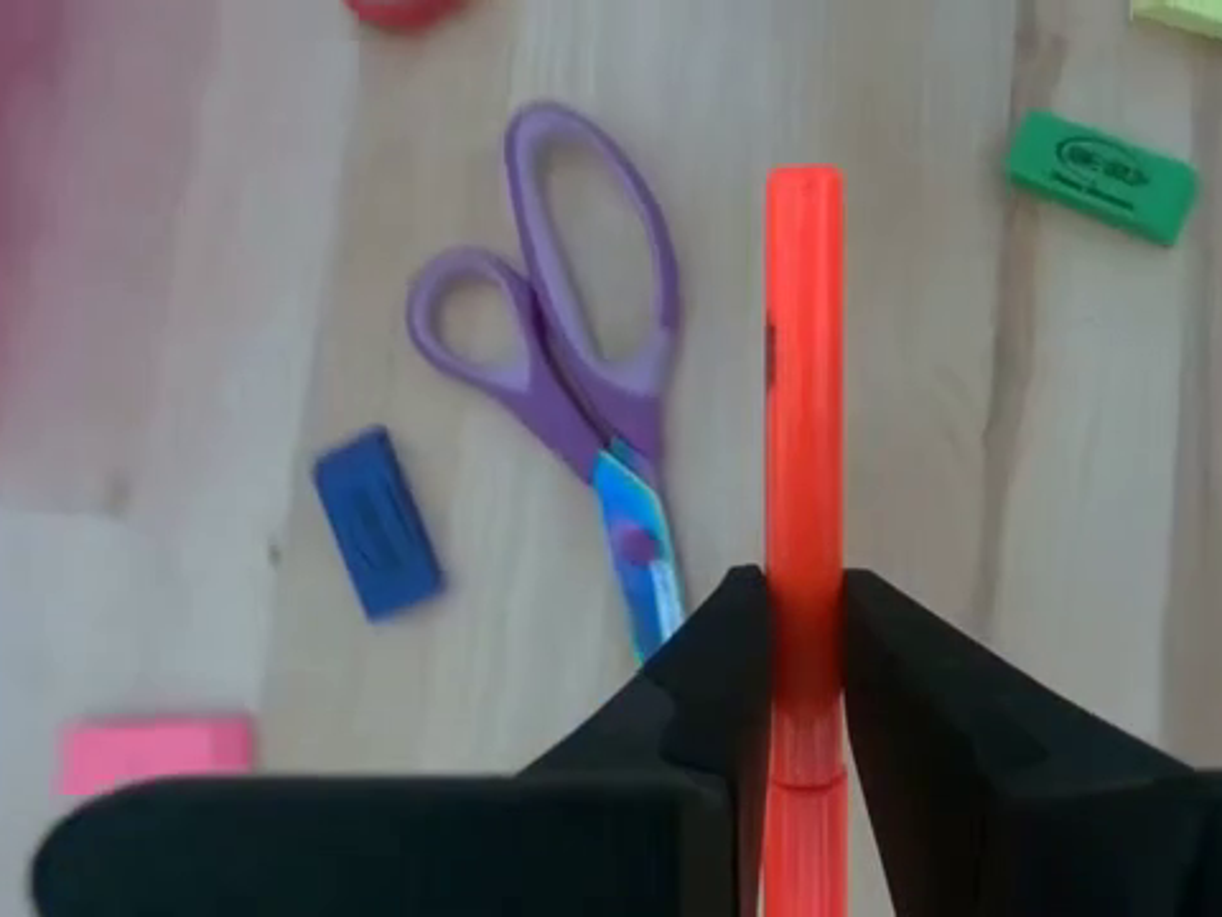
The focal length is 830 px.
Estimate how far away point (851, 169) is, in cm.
22.2
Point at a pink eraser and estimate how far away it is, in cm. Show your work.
Pixel: (154, 755)
Opposite edges: (60, 763), (254, 733)
Size in pixels = √((254 − 60)² + (763 − 733)²) = 196 px
True size ≈ 5.2 cm
Distance = focal length × true size / size in pixels = 830 × 5.2 / 196 = 22.0 cm
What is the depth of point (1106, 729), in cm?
6.5
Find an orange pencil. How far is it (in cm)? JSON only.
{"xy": [800, 485], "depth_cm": 9.8}
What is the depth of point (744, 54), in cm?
22.8
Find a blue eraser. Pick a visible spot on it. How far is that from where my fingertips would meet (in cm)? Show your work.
Where the fingertips would meet: pixel (808, 610), depth ≈ 11.0 cm
Blue eraser: pixel (375, 520), depth ≈ 21.8 cm
Forward = object depth − fingertip depth = 21.8 − 11.0 = 10.8 cm
Right of the fingertips ≈ -10.5 cm
Down from the fingertips ≈ -0.4 cm
Straight-line distance = √(forward² + right² + down²) = √(10.8² + (-10.5)² + (-0.4)²) = 15.1 cm
